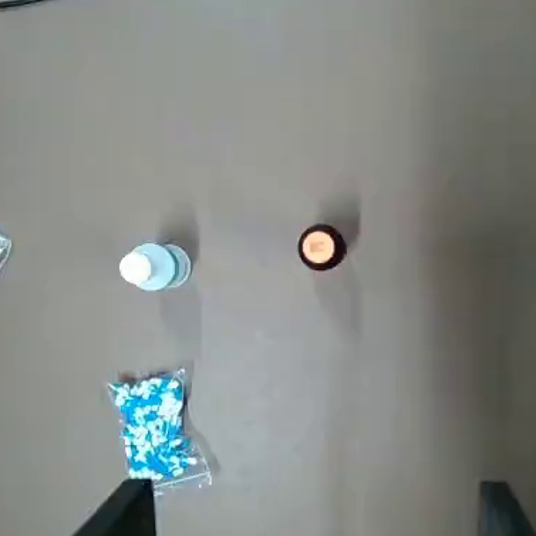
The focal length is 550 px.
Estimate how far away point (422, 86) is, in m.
0.582
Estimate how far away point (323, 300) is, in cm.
60.6
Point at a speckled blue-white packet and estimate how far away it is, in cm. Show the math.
Location: (165, 455)
Endpoints: (146, 378), (173, 484)
Size in pixels = sqrt((173 - 146)^2 + (484 - 378)^2) = 109 px
Real size ≈ 12.6 cm
Depth = focal length * real size / size in pixels = 550 * 12.6 / 109 = 63.6 cm
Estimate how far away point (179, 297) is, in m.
0.610
